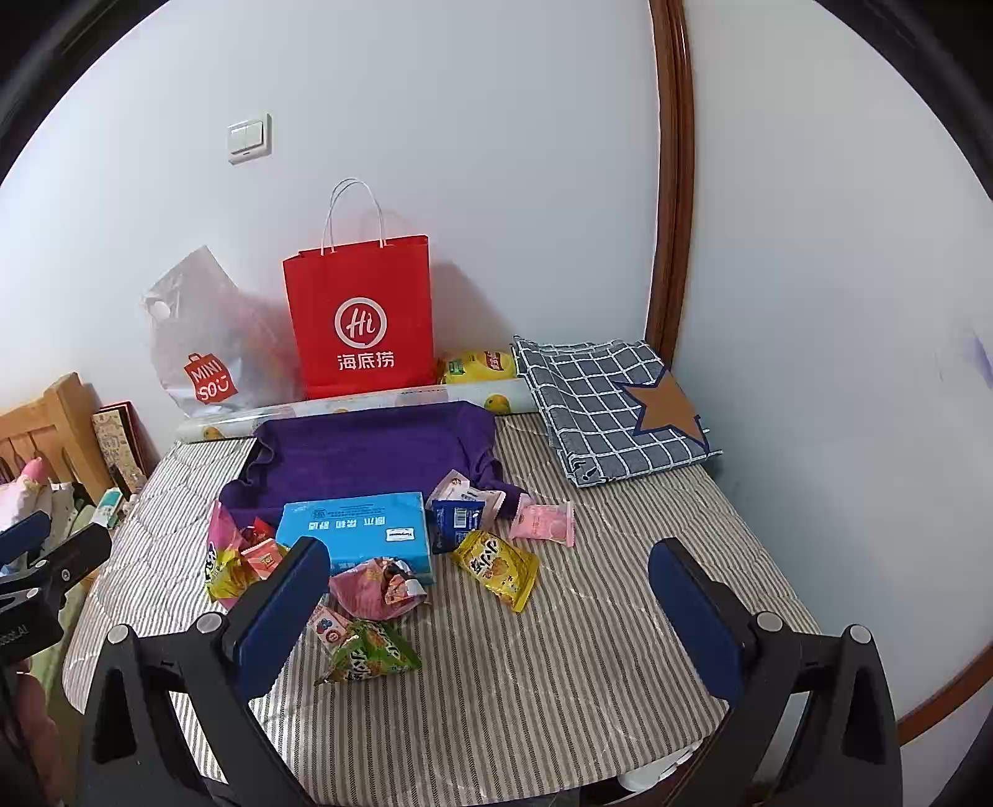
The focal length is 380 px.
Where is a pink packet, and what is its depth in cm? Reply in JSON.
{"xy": [547, 523], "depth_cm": 40.8}
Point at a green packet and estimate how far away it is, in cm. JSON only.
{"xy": [370, 658], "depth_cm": 25.4}
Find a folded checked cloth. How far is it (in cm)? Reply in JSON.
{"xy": [609, 404], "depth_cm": 58.9}
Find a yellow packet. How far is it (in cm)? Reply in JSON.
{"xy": [497, 568], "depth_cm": 34.1}
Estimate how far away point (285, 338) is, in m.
0.66
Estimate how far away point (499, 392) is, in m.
0.61
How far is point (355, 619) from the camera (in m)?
0.31
